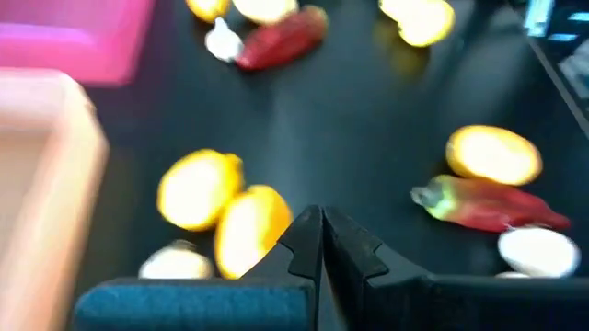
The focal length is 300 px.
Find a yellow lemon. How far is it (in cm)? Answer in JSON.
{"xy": [490, 153], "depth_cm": 27.1}
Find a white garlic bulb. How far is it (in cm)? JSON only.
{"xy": [175, 263], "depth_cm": 20.4}
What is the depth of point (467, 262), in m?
0.27
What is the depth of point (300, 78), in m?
0.34
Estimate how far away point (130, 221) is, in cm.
24.4
